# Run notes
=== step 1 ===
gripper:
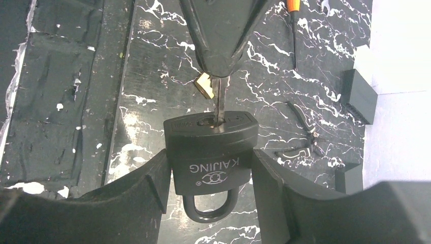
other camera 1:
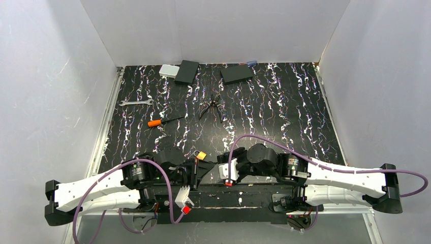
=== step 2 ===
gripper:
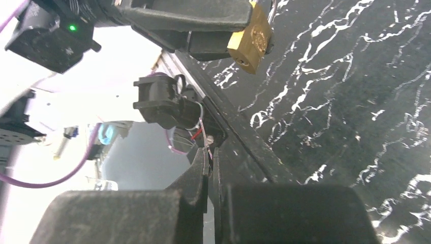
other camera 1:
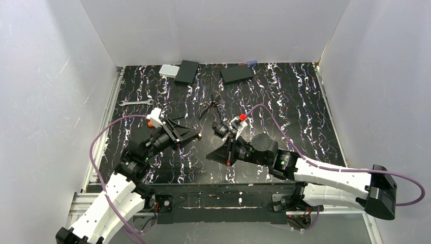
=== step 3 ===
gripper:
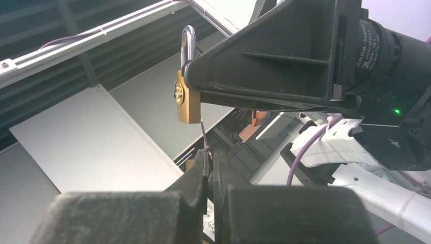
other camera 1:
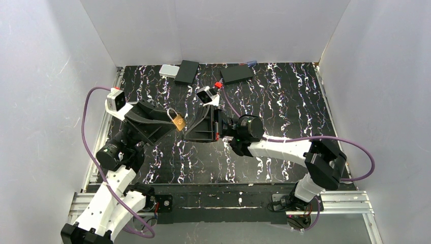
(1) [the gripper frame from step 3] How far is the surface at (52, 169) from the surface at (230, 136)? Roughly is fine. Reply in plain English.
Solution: approx 1.87 m
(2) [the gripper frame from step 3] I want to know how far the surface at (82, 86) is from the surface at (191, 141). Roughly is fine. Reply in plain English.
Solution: That's roughly 1.31 m.
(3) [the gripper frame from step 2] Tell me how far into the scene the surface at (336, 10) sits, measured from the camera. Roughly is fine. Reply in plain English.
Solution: 0.33 m.
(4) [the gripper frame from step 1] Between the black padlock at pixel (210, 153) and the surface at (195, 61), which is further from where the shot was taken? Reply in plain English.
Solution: The more distant is the surface at (195, 61).
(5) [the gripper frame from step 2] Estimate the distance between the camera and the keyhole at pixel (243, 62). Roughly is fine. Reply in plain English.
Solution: Roughly 0.14 m.
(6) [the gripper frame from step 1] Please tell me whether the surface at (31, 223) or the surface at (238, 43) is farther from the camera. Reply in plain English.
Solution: The surface at (238, 43) is further away.
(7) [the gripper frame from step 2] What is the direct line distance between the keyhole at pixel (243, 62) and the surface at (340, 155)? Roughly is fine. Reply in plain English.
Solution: About 0.21 m, straight-line.
